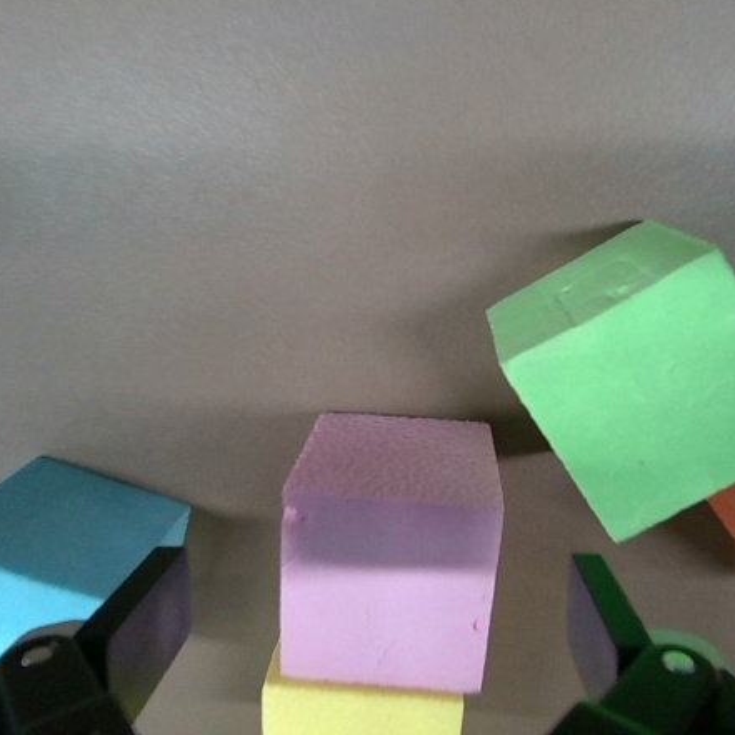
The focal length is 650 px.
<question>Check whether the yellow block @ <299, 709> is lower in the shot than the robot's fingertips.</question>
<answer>yes</answer>
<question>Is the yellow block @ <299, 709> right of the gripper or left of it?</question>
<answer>left</answer>
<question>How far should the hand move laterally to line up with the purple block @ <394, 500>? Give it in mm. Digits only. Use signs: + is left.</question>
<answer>-3</answer>
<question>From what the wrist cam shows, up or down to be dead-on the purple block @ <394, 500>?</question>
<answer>up</answer>
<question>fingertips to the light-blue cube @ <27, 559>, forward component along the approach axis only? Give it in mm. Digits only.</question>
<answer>29</answer>
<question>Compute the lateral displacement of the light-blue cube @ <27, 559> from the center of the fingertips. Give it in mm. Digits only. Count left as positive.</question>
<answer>108</answer>
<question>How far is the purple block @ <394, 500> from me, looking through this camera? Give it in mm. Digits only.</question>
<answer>172</answer>
